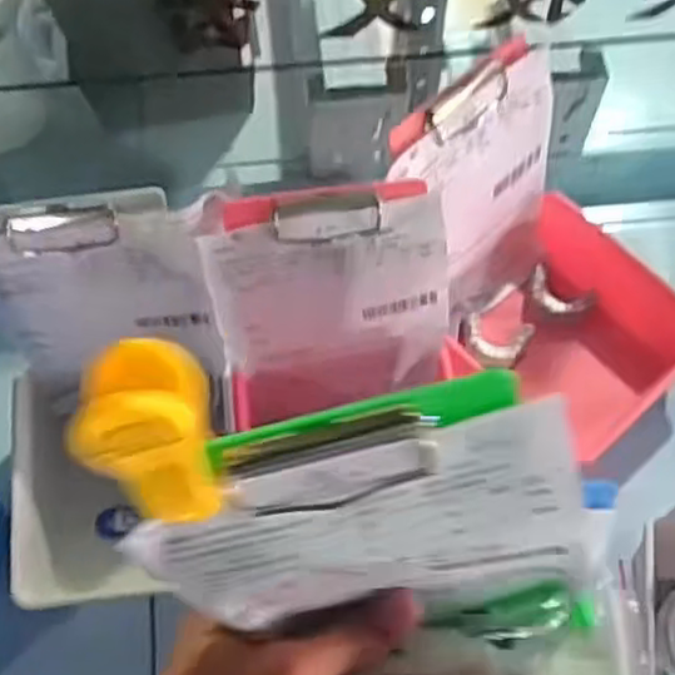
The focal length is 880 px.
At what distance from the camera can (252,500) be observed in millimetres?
277

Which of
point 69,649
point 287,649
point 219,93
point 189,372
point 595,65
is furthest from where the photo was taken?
point 219,93

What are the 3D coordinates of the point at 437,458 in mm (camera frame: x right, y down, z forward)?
(31, 37, 268)

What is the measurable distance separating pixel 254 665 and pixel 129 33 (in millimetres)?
456

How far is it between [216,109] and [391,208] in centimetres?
29.3

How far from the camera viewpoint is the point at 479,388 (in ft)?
0.872

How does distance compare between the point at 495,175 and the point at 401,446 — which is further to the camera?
the point at 495,175

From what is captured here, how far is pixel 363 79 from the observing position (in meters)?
0.672

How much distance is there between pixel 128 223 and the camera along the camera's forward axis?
52.9 centimetres

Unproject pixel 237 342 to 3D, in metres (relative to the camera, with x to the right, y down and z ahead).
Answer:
(-0.068, 0.004, 0.603)

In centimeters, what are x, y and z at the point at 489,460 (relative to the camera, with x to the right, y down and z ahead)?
(4.8, 3.9, 27.4)

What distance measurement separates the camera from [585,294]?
2.263ft

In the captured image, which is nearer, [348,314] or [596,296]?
[348,314]

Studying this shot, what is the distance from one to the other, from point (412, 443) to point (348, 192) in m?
0.283

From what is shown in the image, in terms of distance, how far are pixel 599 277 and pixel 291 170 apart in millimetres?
262

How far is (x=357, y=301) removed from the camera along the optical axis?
575 millimetres

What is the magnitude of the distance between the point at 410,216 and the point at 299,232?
6.6 cm

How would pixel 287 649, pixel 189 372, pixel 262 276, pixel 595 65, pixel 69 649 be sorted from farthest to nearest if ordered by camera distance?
pixel 595 65, pixel 69 649, pixel 262 276, pixel 287 649, pixel 189 372

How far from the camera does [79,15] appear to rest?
0.608 m

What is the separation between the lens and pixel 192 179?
73.9cm

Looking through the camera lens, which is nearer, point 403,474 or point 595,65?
point 403,474

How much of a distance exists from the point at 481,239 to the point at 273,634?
38.1 centimetres

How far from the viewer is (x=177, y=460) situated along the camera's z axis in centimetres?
26.1
